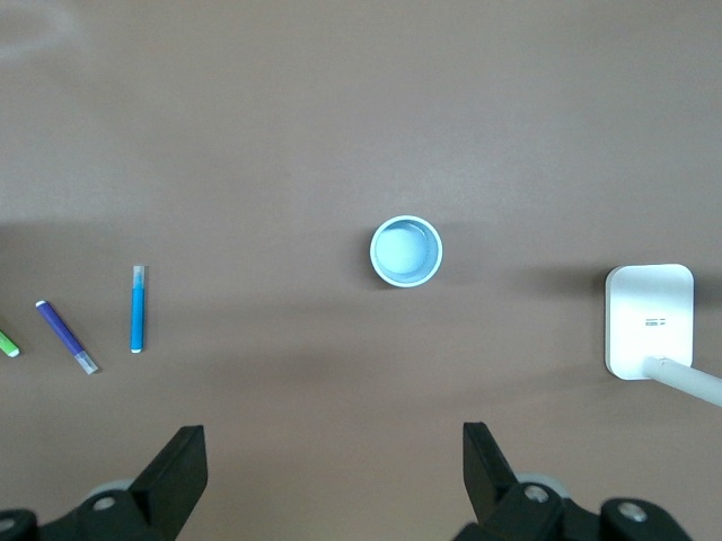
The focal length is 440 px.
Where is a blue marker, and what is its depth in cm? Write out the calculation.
Pixel: (43, 307)
Edge pixels: (39, 301), (93, 371)
Apparent size = sqrt((93 - 39)^2 + (371 - 301)^2) = 88 px
Real size ≈ 13.1 cm
Distance from the camera = focal length * real size / apparent size = 440 * 13.1 / 88 = 65.5 cm
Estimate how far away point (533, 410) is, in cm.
66.3
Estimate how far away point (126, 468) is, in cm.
68.1
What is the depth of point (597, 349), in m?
0.65
